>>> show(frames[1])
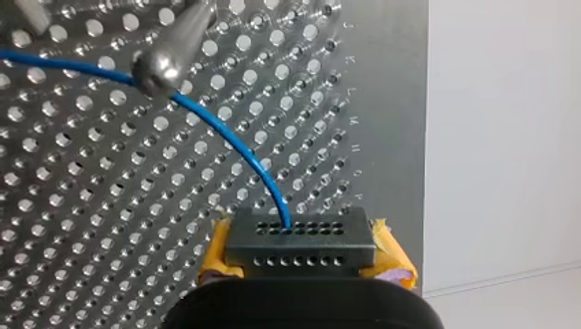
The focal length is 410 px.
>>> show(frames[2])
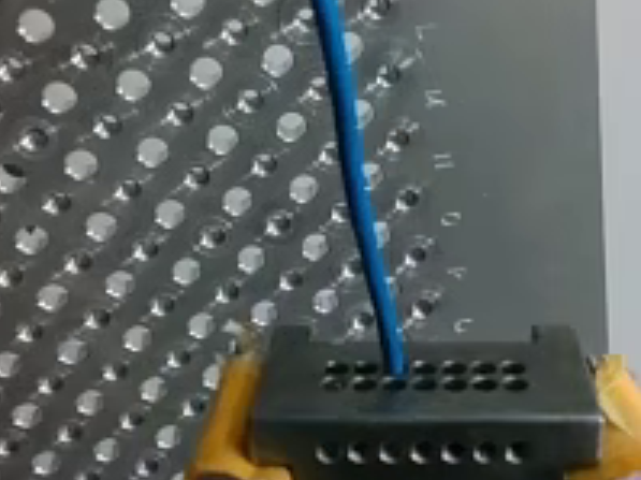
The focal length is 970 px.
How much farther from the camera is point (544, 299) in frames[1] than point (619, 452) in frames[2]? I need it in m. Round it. 1.08
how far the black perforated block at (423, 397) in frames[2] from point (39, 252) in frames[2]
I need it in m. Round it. 0.20
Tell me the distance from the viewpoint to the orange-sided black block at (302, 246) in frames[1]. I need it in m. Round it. 0.11
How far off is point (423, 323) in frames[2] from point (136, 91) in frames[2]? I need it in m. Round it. 0.12
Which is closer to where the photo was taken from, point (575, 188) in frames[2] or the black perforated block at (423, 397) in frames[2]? black perforated block at (423, 397) in frames[2]
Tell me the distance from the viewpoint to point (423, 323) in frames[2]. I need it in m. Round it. 0.32
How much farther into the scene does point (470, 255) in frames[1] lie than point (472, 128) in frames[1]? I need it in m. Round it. 0.19
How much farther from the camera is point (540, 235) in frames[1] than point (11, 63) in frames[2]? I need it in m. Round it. 0.97
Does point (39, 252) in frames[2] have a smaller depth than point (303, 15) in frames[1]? no
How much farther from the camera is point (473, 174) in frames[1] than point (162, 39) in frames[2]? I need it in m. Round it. 0.84
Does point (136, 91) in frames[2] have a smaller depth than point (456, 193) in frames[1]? yes
